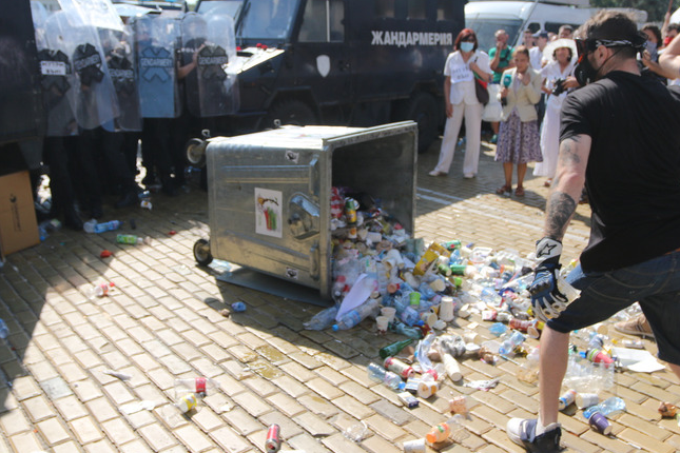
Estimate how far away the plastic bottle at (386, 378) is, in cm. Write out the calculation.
Opposite edges: (367, 367), (404, 387)
Physical size ≈ 25.4 cm
Size in pixels = √((404 - 367)² + (387 - 367)²) = 42 px
Focal length ≈ 630 px
Distance = focal length · physical size / size in pixels = 630 · 25.4 / 42 = 381.0 cm
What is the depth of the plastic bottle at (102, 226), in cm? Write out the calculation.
Opposite edges: (83, 225), (120, 225)
Physical size ≈ 39.6 cm
Size in pixels = 120 - 83 = 37 px
Distance = focal length · physical size / size in pixels = 630 · 39.6 / 37 = 674.3 cm
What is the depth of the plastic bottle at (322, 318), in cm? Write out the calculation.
Opposite edges: (306, 329), (337, 307)
Physical size ≈ 27.2 cm
Size in pixels = √((337 - 306)² + (329 - 307)²) = 38 px
Distance = focal length · physical size / size in pixels = 630 · 27.2 / 38 = 450.9 cm
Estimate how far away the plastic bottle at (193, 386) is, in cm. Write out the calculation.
Opposite edges: (174, 385), (218, 387)
Physical size ≈ 26.1 cm
Size in pixels = √((218 - 174)² + (387 - 385)²) = 44 px
Distance = focal length · physical size / size in pixels = 630 · 26.1 / 44 = 373.7 cm
